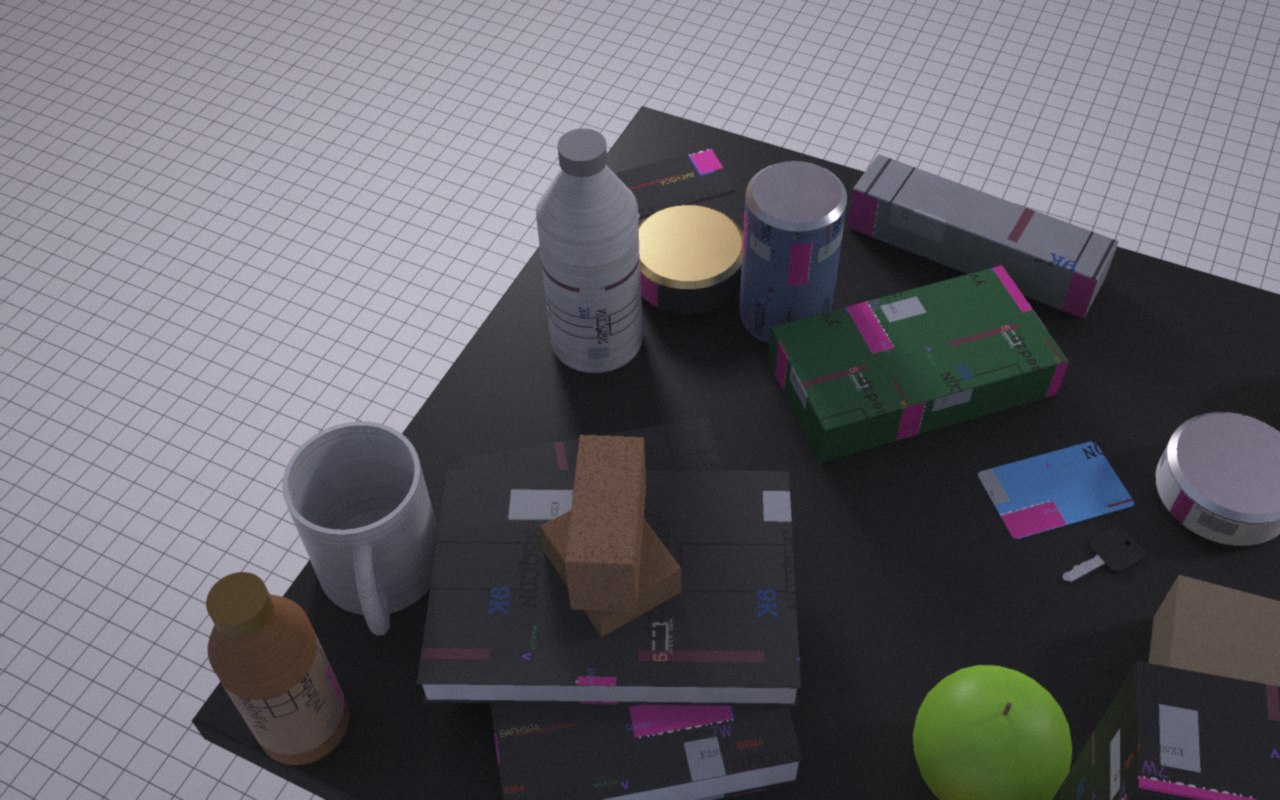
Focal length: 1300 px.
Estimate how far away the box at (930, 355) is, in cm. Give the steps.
Actual size ~ 18.2 cm
Edges: (786, 397), (1042, 323)
Size in the image = sqrt((1042 - 786)**2 + (397 - 323)**2) = 266 px
Depth = focal length * actual size / size in the image = 1300 * 18.2 / 266 = 88.9 cm
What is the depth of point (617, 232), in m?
0.82
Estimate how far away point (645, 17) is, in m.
2.39
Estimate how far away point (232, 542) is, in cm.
171.0
